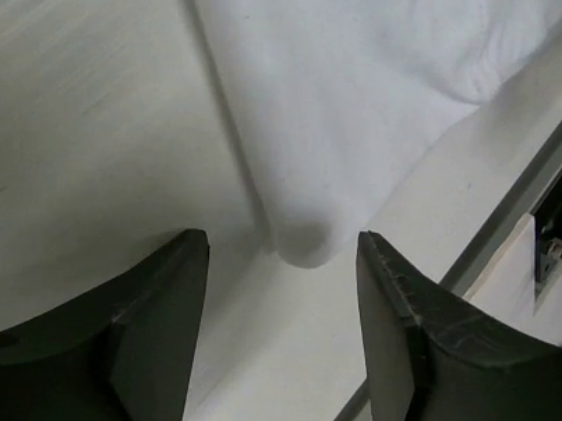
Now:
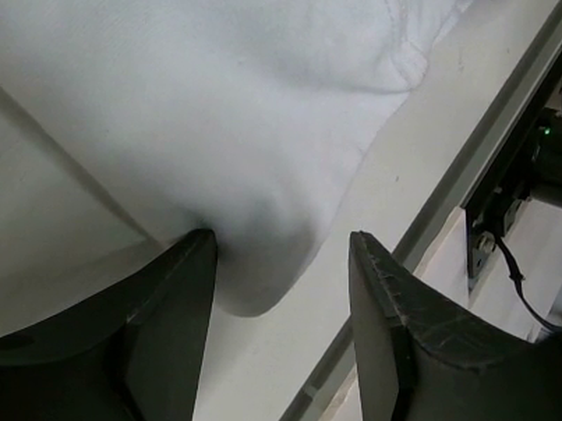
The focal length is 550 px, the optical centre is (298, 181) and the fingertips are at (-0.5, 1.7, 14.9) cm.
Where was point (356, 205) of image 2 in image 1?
[426, 205]
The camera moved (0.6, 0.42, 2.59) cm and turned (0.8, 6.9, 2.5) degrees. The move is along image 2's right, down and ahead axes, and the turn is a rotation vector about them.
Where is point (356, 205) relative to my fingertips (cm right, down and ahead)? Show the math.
In image 1: (426, 205)
Lens distortion: small
With the camera's turn undone = (426, 205) rotated by (-0.8, -6.9, -2.5) degrees = (359, 208)
Shift in x = 359 - 356 = 3 px, too small to triangulate
Depth by eye ≈ 22.6 cm
Right of the camera = (x - centre x) × depth / focal length = (356 - 298) × 22.6 / 550 = 2.4 cm
Down from the camera = (y - centre y) × depth / focal length = (205 - 181) × 22.6 / 550 = 1.0 cm
Offset = (right, down, depth) - fingertips = (2.4, 1.0, 22.6) - (-0.5, 1.7, 14.9) = (2.9, -0.7, 7.7) cm
If I closed now, would that point be between the fingertips? no
